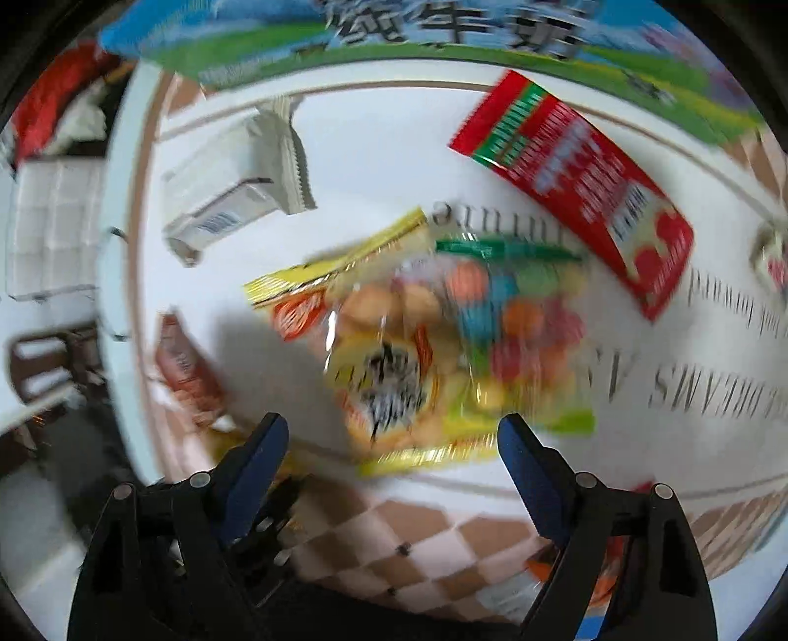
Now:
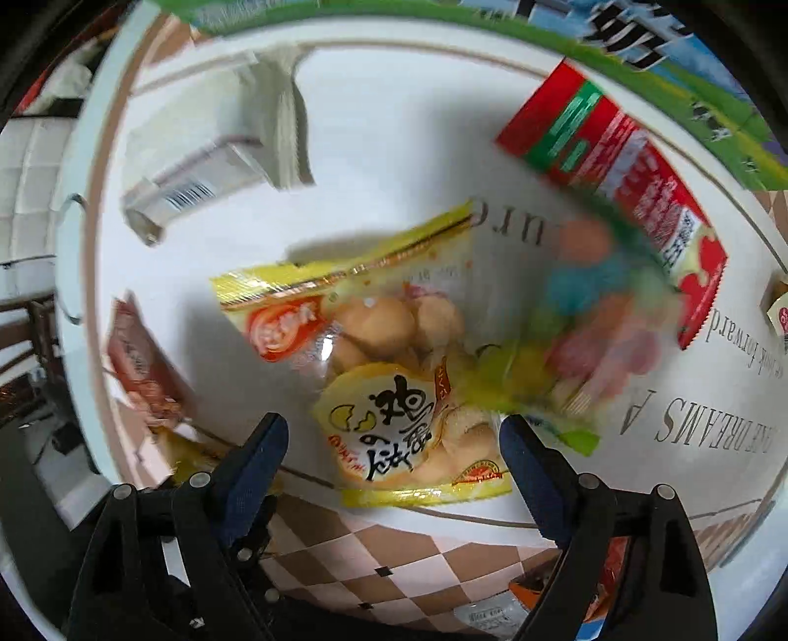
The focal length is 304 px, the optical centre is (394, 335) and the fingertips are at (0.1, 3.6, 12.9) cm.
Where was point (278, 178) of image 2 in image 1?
[288, 207]
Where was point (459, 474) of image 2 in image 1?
[455, 436]
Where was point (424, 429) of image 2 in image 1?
[415, 389]
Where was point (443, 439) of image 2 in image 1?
[436, 404]
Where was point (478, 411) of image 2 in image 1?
[466, 379]
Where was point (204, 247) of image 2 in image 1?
[235, 263]
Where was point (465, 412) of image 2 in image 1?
[454, 381]
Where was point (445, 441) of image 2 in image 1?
[438, 405]
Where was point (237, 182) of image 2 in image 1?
[257, 212]
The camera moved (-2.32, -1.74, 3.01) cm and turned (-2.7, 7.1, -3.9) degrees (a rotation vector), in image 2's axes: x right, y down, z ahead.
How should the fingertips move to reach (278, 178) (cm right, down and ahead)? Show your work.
In image 1: (288, 207)
Lens distortion: too large to triangulate
Estimated depth ≈ 11.9 cm
Right of the camera ≈ -5.4 cm
Down from the camera ≈ -7.2 cm
From the fingertips = (right, down, depth) − fingertips = (-5.4, -7.2, 11.9) − (0.1, 3.6, 12.9) = (-5.5, -10.8, -1.0) cm
Would the fingertips close on that exact spot? no
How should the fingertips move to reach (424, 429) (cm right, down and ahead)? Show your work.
In image 1: (415, 389)
Lens distortion: small
Corrected for the turn = (415, 389) rotated by (2.7, -7.1, 3.9) degrees = (374, 374)
Parallax in y = 374 − 429 = -55 px
Pixels from centre = 374 − 335 = 39 px
Depth = (focal length × move down − pixels from centre × move ahead) / parallax = (304 × (-1.74) − 39 × 3.01) / (-55) = (-528.96 − 117.39) / (-55) = -646.35 / (-55) = 11.8 cm
Right of the camera ≈ 1.2 cm
Down from the camera ≈ 3.8 cm
From the fingertips = (right, down, depth) − fingertips = (1.2, 3.8, 11.8) − (0.1, 3.6, 12.9) = (1.1, 0.2, -1.1) cm
Would the fingertips close on that exact spot? yes
